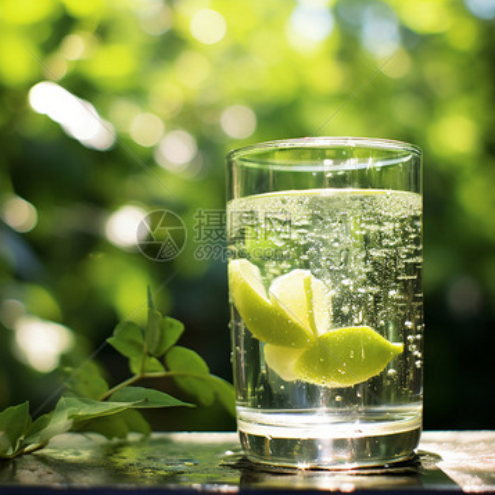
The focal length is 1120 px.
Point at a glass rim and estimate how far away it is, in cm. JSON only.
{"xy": [323, 146], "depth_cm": 42.3}
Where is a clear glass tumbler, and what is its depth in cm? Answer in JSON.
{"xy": [327, 301], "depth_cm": 41.5}
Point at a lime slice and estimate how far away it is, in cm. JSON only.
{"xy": [345, 357], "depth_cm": 40.7}
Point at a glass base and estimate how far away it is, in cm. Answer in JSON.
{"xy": [332, 444], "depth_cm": 40.5}
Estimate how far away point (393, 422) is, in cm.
41.4
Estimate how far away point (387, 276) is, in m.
0.422
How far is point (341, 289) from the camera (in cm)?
41.4
